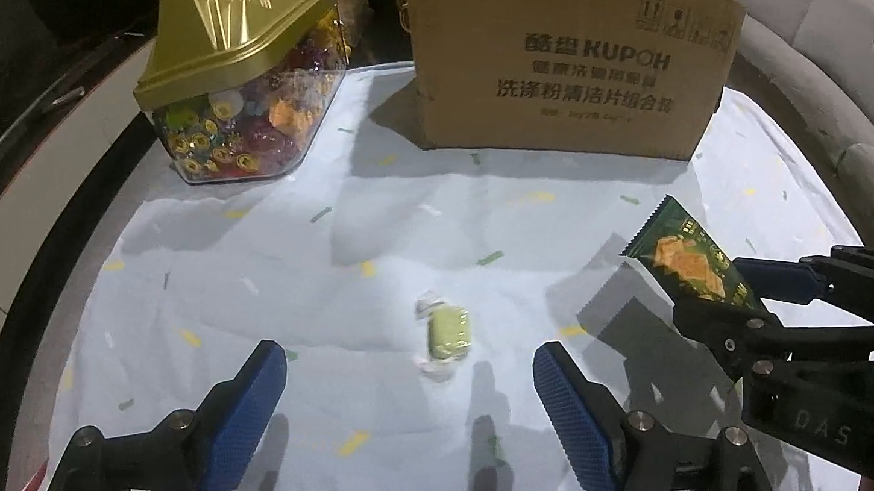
(1) Compared with the spot now at the image centre, does the gold ridged lid slip out of the picture later or earlier when the camera turns right?
[a] earlier
[b] later
Solution: a
(2) If I'm facing the camera, should I look to my right or left of the cracker packet located at (x=682, y=257) to find the gold ridged lid?
[a] right
[b] left
Solution: a
(3) Sliding the camera sideways to centre the cracker packet located at (x=682, y=257), which way should it move, left or right?
[a] left
[b] right
Solution: b
